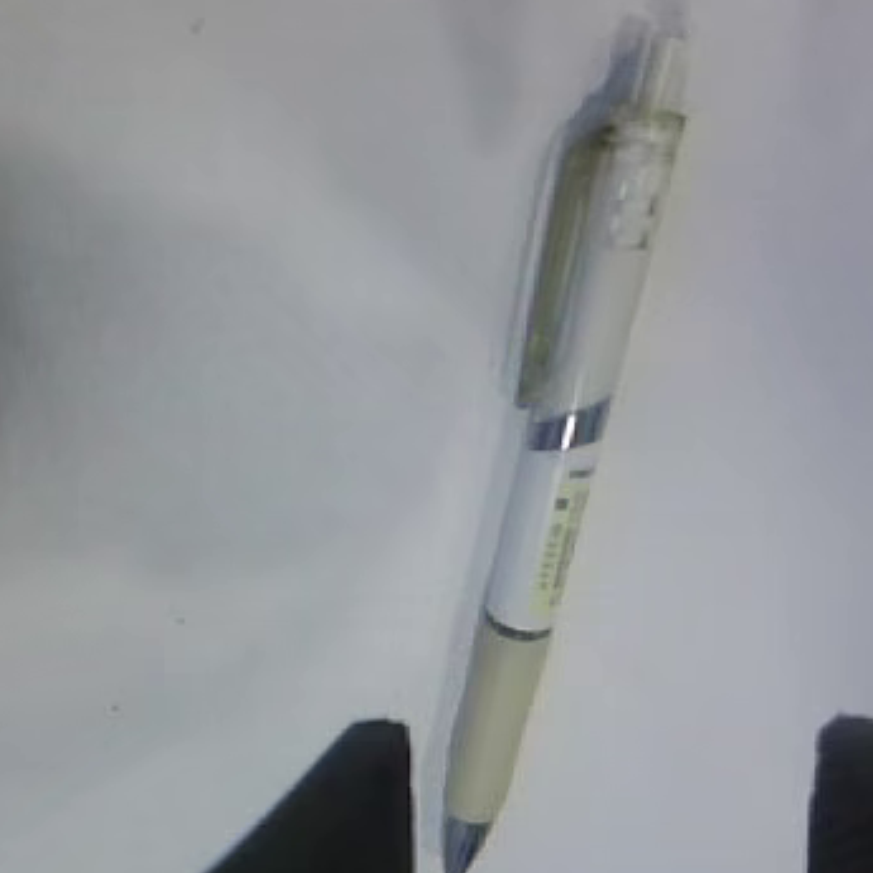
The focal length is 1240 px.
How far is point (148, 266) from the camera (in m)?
0.19
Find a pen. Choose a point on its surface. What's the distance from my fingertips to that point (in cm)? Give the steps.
Where the fingertips would meet: pixel (614, 810), depth ≈ 12.0 cm
Pen: pixel (616, 170), depth ≈ 17.3 cm
Forward = object depth - fingertip depth = 17.3 - 12.0 = 5.3 cm
Right of the fingertips ≈ 0.1 cm
Down from the fingertips ≈ -7.5 cm
Total distance = √(forward² + right² + down²) = √(5.3² + 0.1² + (-7.5)²) = 9.2 cm
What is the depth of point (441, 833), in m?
0.23
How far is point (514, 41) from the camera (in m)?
0.17
